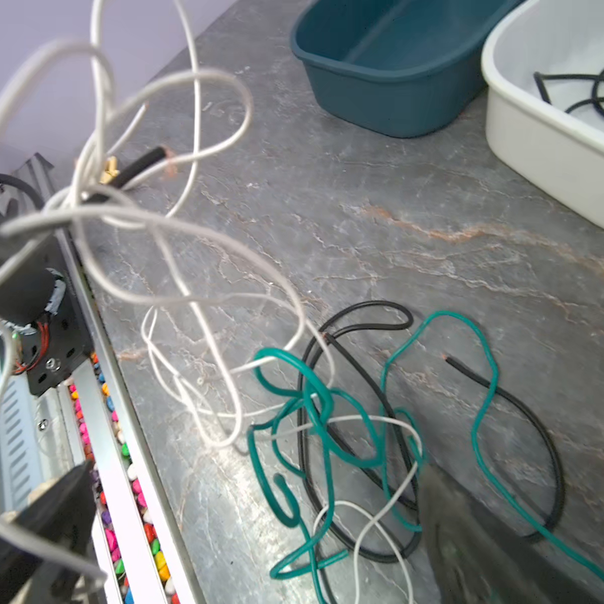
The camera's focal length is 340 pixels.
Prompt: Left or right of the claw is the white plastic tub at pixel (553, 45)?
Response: right

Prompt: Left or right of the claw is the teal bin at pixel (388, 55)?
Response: right

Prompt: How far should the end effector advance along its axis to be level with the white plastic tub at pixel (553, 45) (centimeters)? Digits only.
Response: 21.4

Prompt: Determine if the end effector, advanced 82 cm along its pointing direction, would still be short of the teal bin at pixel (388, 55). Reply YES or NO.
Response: NO

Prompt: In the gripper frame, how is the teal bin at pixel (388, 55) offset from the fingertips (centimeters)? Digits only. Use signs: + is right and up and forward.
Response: [13.7, 13.1, 33.3]

